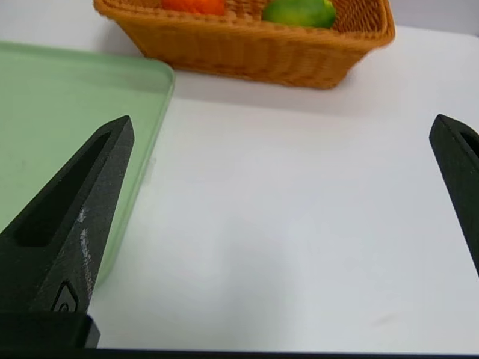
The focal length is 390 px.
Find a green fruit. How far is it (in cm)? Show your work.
Location: (301, 8)
Endpoints: (266, 5), (335, 10)
Size in pixels = √((335 − 266)² + (10 − 5)²) = 69 px
Real size ≈ 7.4 cm
Distance from the camera = focal length × real size / size in pixels = 390 × 7.4 / 69 = 41.8 cm
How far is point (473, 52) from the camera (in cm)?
53.4
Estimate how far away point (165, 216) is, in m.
0.319
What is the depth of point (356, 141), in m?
0.400
